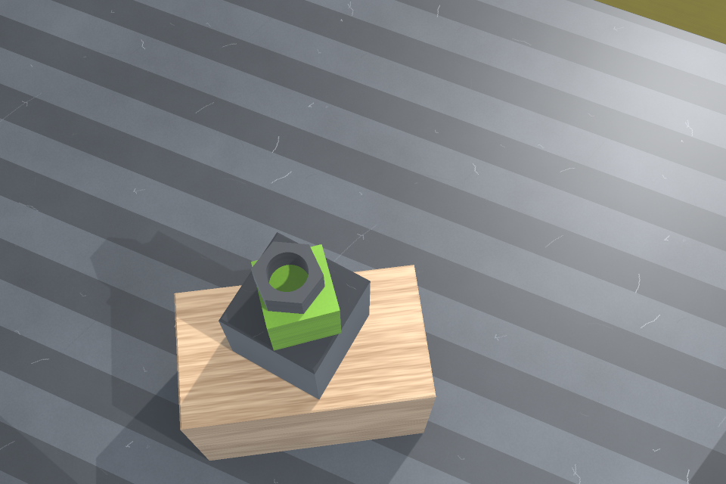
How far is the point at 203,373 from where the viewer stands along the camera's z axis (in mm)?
321

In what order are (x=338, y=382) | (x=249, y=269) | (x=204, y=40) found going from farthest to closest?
(x=204, y=40) → (x=249, y=269) → (x=338, y=382)

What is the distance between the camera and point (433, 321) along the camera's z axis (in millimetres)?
402

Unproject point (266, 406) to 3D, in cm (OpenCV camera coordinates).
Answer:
(-3.5, 6.0, 31.7)

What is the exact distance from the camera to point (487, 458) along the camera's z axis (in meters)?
0.377

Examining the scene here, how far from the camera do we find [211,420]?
314mm

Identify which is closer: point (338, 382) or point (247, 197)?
point (338, 382)

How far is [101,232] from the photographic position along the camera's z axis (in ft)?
1.375

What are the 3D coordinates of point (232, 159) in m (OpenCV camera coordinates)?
(-0.066, -0.041, 0.436)

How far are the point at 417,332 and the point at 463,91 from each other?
0.172 meters

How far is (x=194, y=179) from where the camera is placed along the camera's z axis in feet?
1.414

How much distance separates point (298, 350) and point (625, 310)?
0.187 metres

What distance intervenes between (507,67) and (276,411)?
23.7cm

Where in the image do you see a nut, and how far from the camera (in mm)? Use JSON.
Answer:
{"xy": [279, 259], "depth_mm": 268}

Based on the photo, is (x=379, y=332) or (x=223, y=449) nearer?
(x=379, y=332)

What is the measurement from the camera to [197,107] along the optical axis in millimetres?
448

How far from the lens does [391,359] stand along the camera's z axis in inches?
12.75

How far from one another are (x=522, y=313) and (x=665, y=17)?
67.3 centimetres
